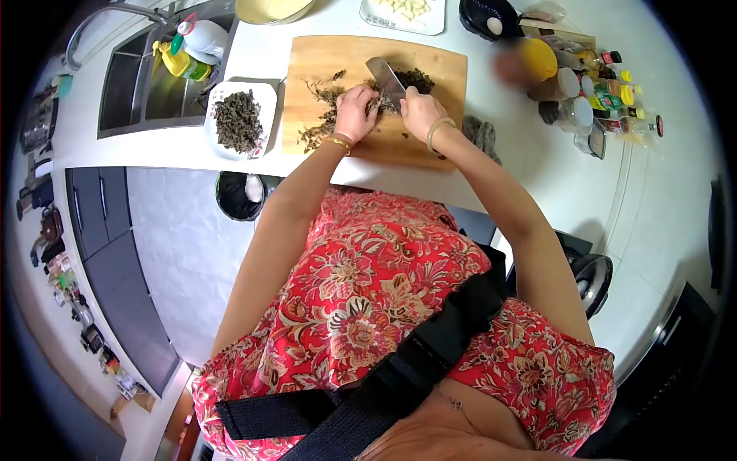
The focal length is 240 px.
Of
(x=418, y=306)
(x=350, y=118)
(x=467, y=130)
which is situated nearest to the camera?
(x=418, y=306)

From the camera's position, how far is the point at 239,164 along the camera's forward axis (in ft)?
1.600

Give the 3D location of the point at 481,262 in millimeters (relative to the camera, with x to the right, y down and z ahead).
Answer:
(105, 27, 197)

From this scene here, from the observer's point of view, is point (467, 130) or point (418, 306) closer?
point (418, 306)

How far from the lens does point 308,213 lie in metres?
0.317

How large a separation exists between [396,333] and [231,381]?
0.414 ft

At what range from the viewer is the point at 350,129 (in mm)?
412

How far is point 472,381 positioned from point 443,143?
0.306 m

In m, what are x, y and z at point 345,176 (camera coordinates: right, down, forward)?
(-0.049, -0.126, 0.525)

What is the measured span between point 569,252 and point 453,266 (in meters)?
0.893

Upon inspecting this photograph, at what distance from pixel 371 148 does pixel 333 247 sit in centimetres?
35.5

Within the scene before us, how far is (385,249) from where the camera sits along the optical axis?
19.9 centimetres

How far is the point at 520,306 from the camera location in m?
0.171

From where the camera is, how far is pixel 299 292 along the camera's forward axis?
171 millimetres

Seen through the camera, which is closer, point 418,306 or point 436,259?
point 418,306

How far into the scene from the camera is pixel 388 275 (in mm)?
184

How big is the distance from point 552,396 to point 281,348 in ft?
0.644

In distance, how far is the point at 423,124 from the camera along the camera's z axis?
32.8 centimetres

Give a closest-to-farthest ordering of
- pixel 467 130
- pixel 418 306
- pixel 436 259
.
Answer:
1. pixel 418 306
2. pixel 436 259
3. pixel 467 130

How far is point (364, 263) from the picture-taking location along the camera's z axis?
186 millimetres

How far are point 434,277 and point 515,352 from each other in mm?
89

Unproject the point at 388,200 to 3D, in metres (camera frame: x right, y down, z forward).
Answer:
(0.039, -0.058, 0.417)
